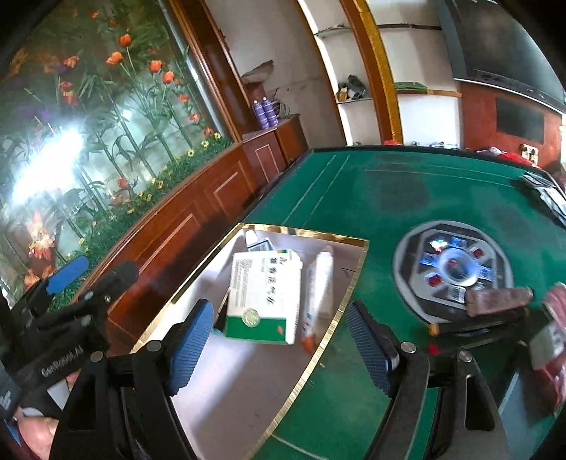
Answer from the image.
Which of the white tube at (318, 293) and pixel (349, 350) is at the greater distance from the camera?
Answer:
The more distant is the white tube at (318, 293).
Which of pixel (350, 183) and pixel (279, 274) is at the greater distance from the camera?
Answer:
The more distant is pixel (350, 183).
Which of pixel (327, 270) and pixel (435, 346) is at the greater distance from the camera?
Answer:
The more distant is pixel (327, 270).
Which of the medicine box at (263, 295) and pixel (334, 178) is at the greater distance from the camera?
Answer:
The more distant is pixel (334, 178).
Where along the depth axis is pixel (286, 176), counting from the camera?
Answer:
Its depth is about 56.4 centimetres.
How far apart are the white tube at (318, 293) and the medicine box at (263, 295) in real space, point to point?
Answer:
Roughly 6.3 centimetres.
Pixel (279, 274) to pixel (349, 350), how far?
Answer:
They're about 11.1 centimetres apart.
